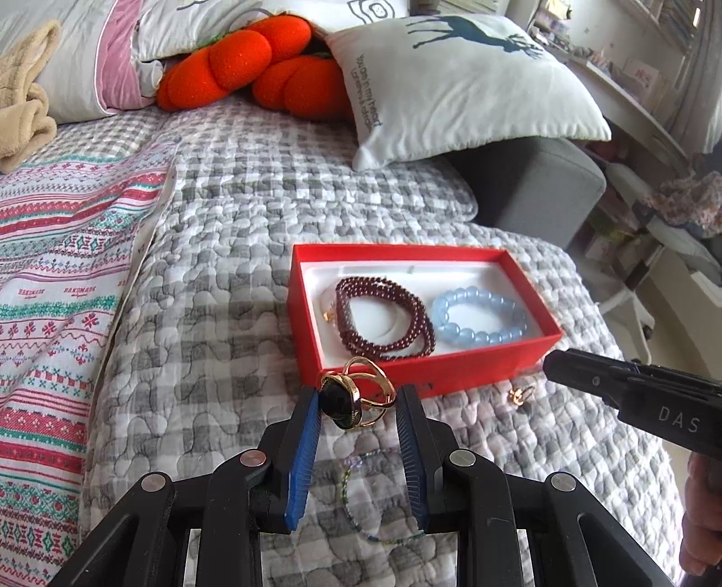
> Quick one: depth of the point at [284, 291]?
around 253 mm
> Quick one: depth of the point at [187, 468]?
around 150 mm
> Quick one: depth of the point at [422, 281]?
around 241 mm
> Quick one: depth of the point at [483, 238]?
around 376 mm
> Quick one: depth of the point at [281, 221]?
around 307 mm
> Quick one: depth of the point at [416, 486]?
around 75 mm
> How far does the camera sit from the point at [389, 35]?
around 406 mm
